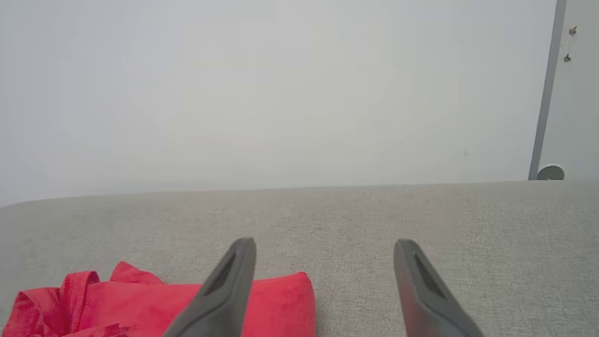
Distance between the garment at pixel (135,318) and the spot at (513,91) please 53.7 centimeters
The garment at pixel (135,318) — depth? 22.4 centimeters
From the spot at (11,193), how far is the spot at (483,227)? 96.2 centimeters
